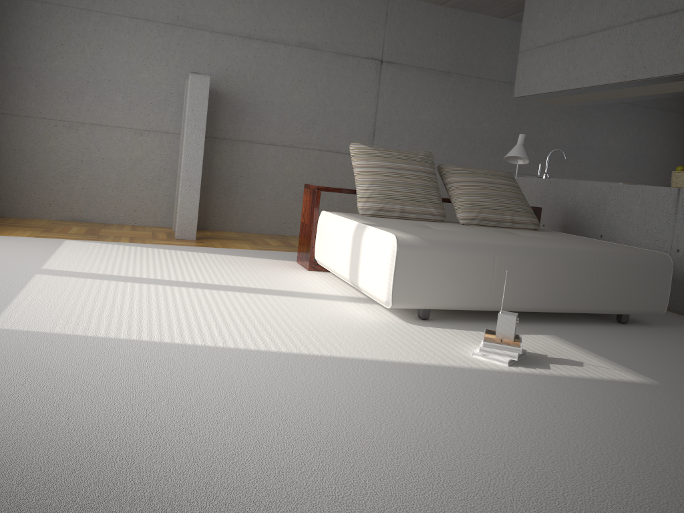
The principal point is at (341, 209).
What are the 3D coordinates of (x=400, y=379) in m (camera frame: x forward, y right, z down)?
(2.53, 0.25, 0.73)

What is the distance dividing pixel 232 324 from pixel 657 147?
8221 millimetres

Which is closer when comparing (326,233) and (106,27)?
(326,233)

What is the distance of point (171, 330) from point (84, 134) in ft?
14.3

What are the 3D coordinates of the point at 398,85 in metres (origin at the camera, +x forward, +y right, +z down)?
(7.62, 0.73, -1.59)

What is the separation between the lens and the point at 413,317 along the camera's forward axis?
3.68 metres

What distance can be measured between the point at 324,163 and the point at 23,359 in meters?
5.33

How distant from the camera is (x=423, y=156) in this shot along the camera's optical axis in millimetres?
5139

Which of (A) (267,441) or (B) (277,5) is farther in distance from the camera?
(B) (277,5)

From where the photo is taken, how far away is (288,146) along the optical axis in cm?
724

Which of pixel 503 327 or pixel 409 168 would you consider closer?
pixel 503 327

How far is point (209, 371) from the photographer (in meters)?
2.39

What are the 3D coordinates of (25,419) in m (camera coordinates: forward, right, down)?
(1.81, -0.97, 0.65)

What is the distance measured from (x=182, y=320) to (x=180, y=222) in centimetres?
305

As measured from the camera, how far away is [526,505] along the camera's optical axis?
1620 mm

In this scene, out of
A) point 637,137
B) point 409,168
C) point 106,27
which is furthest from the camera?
point 637,137

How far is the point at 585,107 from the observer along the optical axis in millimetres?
8581

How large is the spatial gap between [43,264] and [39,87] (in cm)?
301

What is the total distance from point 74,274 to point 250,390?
7.24 feet

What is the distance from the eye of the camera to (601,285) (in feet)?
12.9

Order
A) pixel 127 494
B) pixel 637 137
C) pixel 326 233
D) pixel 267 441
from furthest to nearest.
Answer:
pixel 637 137
pixel 326 233
pixel 267 441
pixel 127 494

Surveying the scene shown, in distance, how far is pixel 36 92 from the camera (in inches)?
249

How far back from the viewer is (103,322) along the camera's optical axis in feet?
9.51
